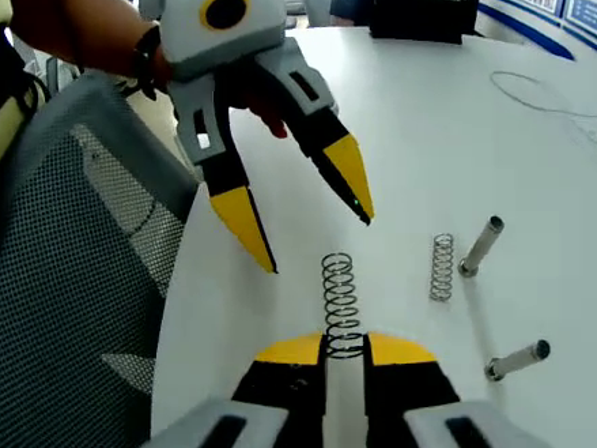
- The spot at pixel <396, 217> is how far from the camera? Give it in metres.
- About 0.23 m.
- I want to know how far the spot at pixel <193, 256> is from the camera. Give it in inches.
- About 9 in.
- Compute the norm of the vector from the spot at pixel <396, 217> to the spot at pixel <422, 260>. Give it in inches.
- About 2 in.
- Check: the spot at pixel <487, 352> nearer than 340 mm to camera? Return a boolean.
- True
